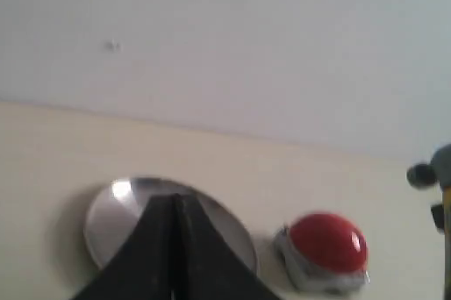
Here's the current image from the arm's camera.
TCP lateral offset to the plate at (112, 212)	left 6.8cm
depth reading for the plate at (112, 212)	48.5cm
